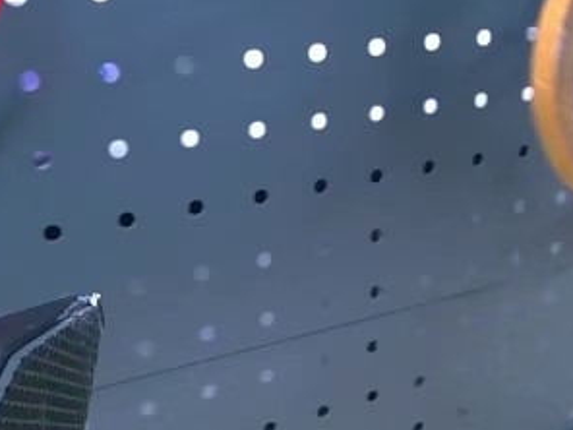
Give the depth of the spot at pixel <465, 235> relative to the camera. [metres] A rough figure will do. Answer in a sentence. The camera sees the spot at pixel <465, 235> at a depth of 0.32 metres.
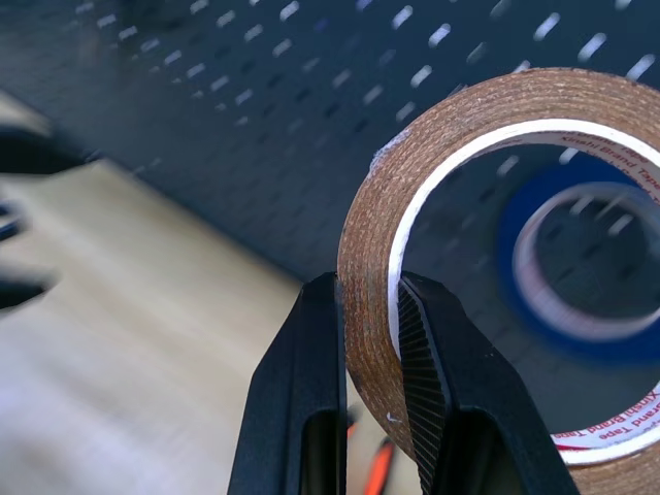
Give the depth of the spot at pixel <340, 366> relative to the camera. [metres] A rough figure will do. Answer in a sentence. The camera sees the spot at pixel <340, 366> at a depth of 0.06 metres.
